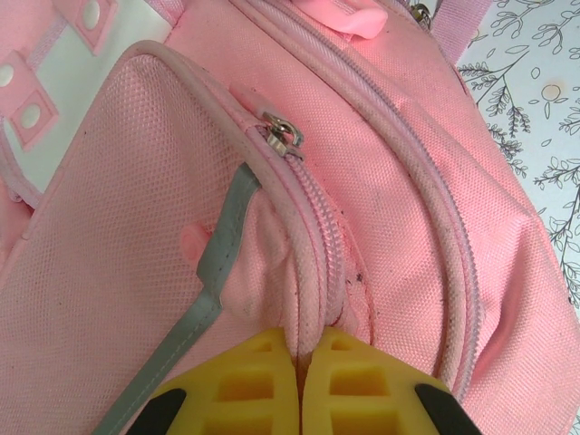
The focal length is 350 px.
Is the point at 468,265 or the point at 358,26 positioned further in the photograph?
the point at 358,26

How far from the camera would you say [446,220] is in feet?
0.310

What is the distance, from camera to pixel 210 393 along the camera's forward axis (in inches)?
2.47

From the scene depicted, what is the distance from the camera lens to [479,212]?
0.346 ft

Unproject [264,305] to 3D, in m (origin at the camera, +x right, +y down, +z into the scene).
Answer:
(-0.007, 0.022, 0.089)

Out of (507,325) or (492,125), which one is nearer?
(507,325)

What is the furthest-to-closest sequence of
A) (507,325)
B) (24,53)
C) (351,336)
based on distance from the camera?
(24,53) > (507,325) > (351,336)

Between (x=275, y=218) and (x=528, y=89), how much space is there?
0.624ft

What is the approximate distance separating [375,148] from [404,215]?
0.021 meters

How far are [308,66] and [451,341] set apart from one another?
9.0 centimetres

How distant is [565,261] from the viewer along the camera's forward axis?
186mm

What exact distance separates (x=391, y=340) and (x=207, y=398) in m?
0.052

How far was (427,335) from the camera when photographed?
0.093 m

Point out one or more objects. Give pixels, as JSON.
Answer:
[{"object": "metal zip slider", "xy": [283, 138]}]

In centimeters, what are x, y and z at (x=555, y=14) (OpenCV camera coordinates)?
(14.5, -11.3, 19.4)

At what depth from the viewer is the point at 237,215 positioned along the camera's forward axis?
0.300ft

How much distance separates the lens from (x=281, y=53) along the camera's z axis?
0.112m

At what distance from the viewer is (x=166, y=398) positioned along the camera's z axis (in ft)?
0.200
